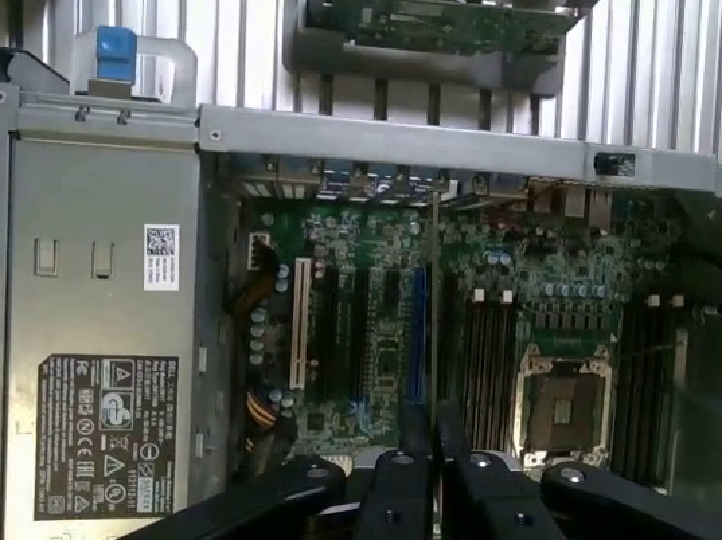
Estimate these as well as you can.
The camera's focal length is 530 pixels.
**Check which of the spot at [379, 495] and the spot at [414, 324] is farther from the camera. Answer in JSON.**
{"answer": "spot at [414, 324]"}

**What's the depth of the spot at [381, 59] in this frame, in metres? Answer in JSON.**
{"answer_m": 0.370}

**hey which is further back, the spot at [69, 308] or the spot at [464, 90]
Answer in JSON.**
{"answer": "spot at [464, 90]"}

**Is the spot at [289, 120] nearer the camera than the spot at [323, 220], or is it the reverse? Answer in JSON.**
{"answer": "spot at [289, 120]"}

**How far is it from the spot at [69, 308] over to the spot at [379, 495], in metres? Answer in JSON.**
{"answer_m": 0.159}

